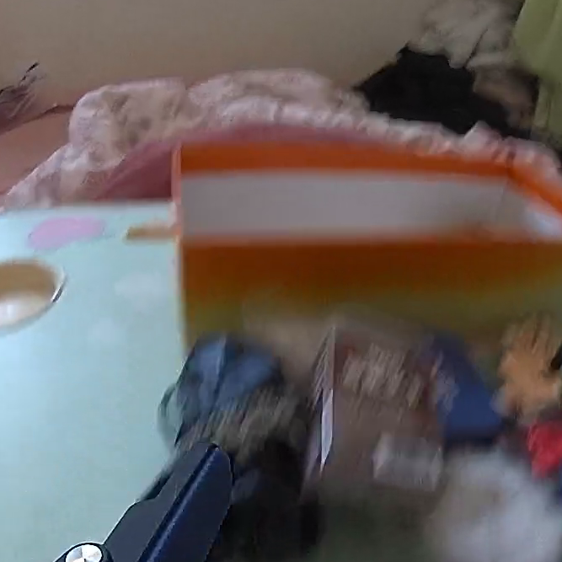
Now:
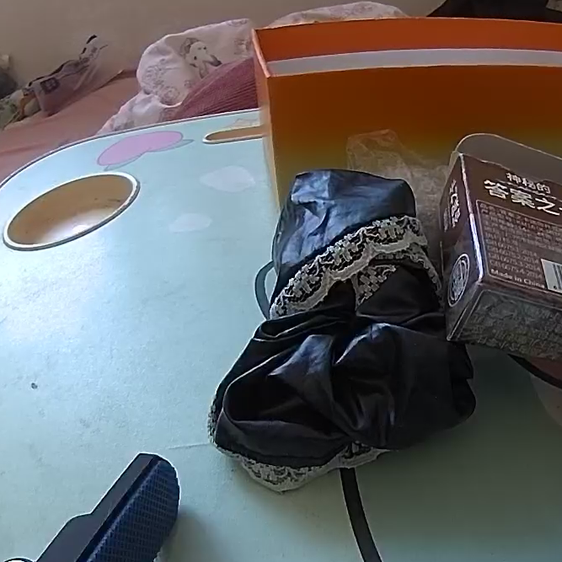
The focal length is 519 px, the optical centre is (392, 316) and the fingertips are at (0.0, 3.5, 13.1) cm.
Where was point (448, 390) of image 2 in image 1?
[297, 534]
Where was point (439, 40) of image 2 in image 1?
[342, 171]
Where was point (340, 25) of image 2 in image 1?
[254, 151]
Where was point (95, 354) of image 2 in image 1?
[24, 457]
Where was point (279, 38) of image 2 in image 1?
[198, 157]
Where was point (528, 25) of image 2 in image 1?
[426, 160]
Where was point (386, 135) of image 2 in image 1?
[277, 293]
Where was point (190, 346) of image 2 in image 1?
[106, 461]
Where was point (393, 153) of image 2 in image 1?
[281, 313]
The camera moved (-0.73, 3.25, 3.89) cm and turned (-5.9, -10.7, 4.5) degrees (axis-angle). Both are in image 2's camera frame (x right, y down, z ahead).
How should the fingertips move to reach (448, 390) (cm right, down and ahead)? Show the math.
In image 1: (297, 534)
Lens distortion: too large to triangulate
Estimated depth ~ 11.0 cm
Right of the camera = (x - centre x) * depth / focal length = (448 - 392) * 11.0 / 519 = 1.2 cm
Down from the camera = (y - centre y) * depth / focal length = (390 - 316) * 11.0 / 519 = 1.6 cm
From the fingertips = (right, down, depth) - fingertips = (1.2, 1.6, 11.0) - (0.0, 3.5, 13.1) = (1.2, -1.9, -2.1) cm
Between the fingers? no
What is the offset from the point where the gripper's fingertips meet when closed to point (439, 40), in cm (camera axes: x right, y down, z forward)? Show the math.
In image 1: (342, 171)
Lens distortion: too large to triangulate
Estimated depth ~ 26.2 cm
Right of the camera ~ 2.7 cm
Down from the camera ~ -15.6 cm
From the fingertips = (right, down, depth) - fingertips = (2.7, -15.6, 26.2) - (0.0, 3.5, 13.1) = (2.7, -19.1, 13.1) cm
Between the fingers? no
